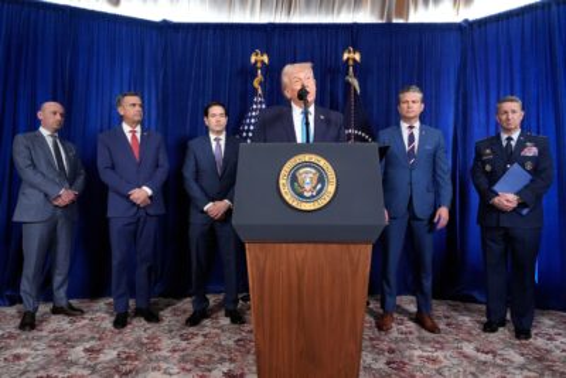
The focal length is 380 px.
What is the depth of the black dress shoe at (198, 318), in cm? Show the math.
Edge pixels: (186, 325), (207, 309)
Physical size across the line of sight ≈ 21.5 cm
Size in the image = √((207 − 186)² + (325 − 309)²) = 26 px
Distance from the camera = focal length × physical size ÷ size in the image = 380 × 21.5 ÷ 26 = 314.2 cm
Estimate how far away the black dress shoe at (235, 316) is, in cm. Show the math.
Edge pixels: (229, 309), (241, 324)
Physical size across the line of sight ≈ 15.6 cm
Size in the image = √((241 − 229)² + (324 − 309)²) = 19 px
Distance from the camera = focal length × physical size ÷ size in the image = 380 × 15.6 ÷ 19 = 312.0 cm
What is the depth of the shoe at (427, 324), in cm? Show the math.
Edge pixels: (416, 313), (440, 332)
Physical size across the line of sight ≈ 23.2 cm
Size in the image = √((440 − 416)² + (332 − 313)²) = 31 px
Distance from the camera = focal length × physical size ÷ size in the image = 380 × 23.2 ÷ 31 = 284.4 cm
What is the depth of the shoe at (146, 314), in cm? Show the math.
Edge pixels: (134, 309), (160, 319)
Physical size across the line of sight ≈ 22.8 cm
Size in the image = √((160 − 134)² + (319 − 309)²) = 28 px
Distance from the camera = focal length × physical size ÷ size in the image = 380 × 22.8 ÷ 28 = 309.4 cm
